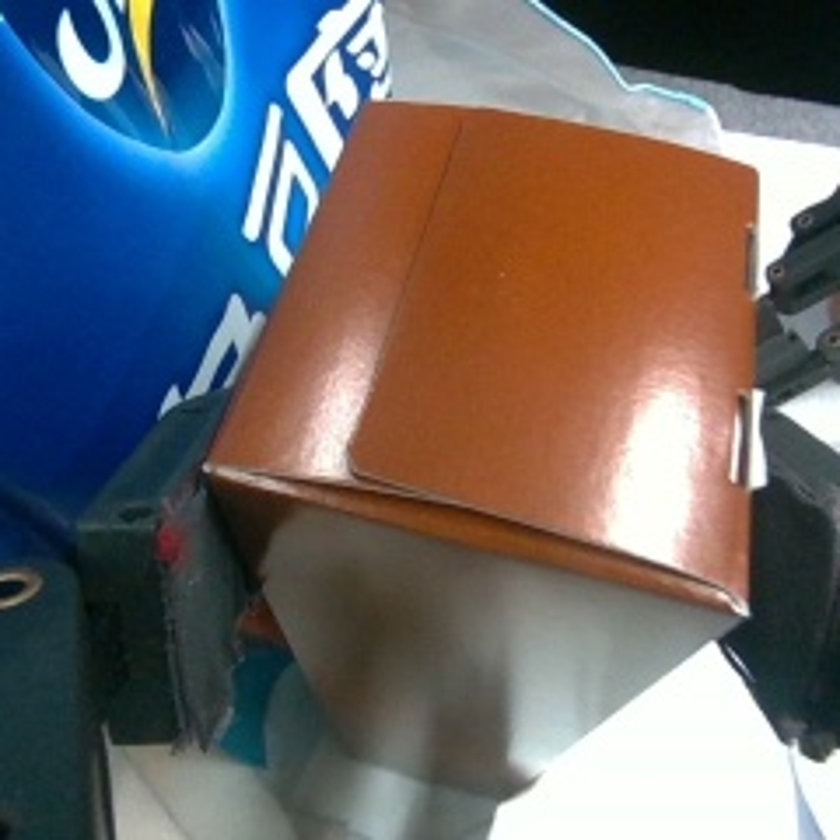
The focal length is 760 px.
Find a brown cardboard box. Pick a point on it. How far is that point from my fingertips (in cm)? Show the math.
Where the fingertips would meet: at (467, 434), depth ≈ 11.2 cm
Brown cardboard box: at (474, 460), depth ≈ 6.9 cm
Ahead = object depth − fingertip depth = 6.9 − 11.2 = -4.3 cm
Right of the fingertips ≈ -0.3 cm
Down from the fingertips ≈ 0.2 cm
Distance = √(ahead² + right² + down²) = √((-4.3)² + (-0.3)² + 0.2²) = 4.3 cm
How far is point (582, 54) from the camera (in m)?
0.21
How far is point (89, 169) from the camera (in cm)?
8.9
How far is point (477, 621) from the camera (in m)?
0.08
